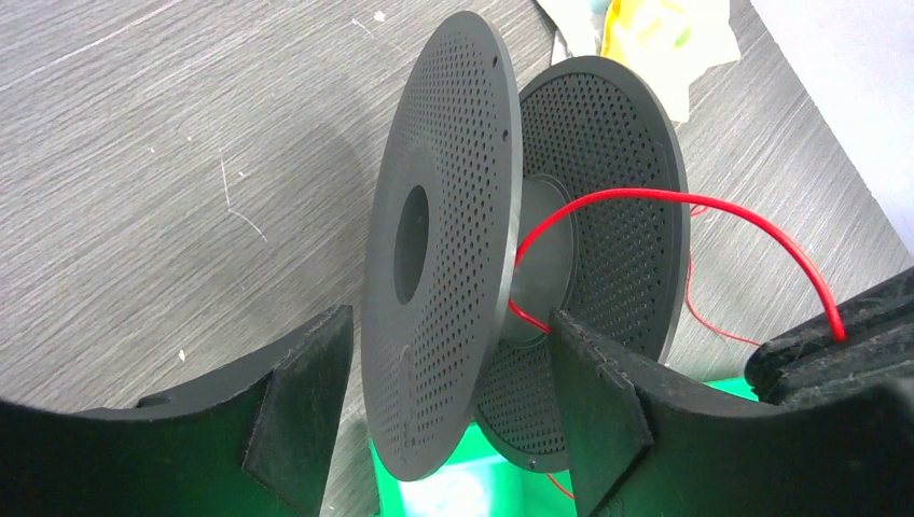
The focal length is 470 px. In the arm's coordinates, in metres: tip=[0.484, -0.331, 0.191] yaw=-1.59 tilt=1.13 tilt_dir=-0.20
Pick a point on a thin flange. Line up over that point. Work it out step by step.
Thin flange: pixel (442, 237)
Where the gripper would land: (449, 317)
Offset right in the picture ≈ -0.001 m
Offset up in the picture ≈ 0.028 m
Picture right, in the arm's axes = (cos(yaw), sin(yaw)) = (cos(-1.59), sin(-1.59)) = (-0.019, -1.000)
Picture up, in the arm's axes = (-sin(yaw), cos(yaw)) = (1.000, -0.019)
Move = offset right · picture right + offset up · picture up = -0.001 · (-0.019, -1.000) + 0.028 · (1.000, -0.019) = (0.028, 0.000) m
Goal = tip + move = (0.484, -0.331) + (0.028, 0.000) = (0.512, -0.331) m
Distance to move = √(0.028² + 0.000²) = 0.028 m
Already lined up (within 0.02 m)? 0.028 ≥ 0.02, so no
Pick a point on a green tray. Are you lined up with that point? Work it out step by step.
Green tray: pixel (478, 487)
Where the gripper would land: (449, 317)
Offset right in the picture ≈ 0.085 m
Offset up in the picture ≈ -0.095 m
Picture right, in the arm's axes = (cos(yaw), sin(yaw)) = (cos(-1.59), sin(-1.59)) = (-0.019, -1.000)
Picture up, in the arm's axes = (-sin(yaw), cos(yaw)) = (1.000, -0.019)
Move = offset right · picture right + offset up · picture up = 0.085 · (-0.019, -1.000) + (-0.095) · (1.000, -0.019) = (-0.097, -0.083) m
Goal = tip + move = (0.484, -0.331) + (-0.097, -0.083) = (0.387, -0.414) m
Distance to move = √((-0.097)² + (-0.083)²) = 0.128 m
Lined up (within 0.02 m)? 0.128 ≥ 0.02, so no
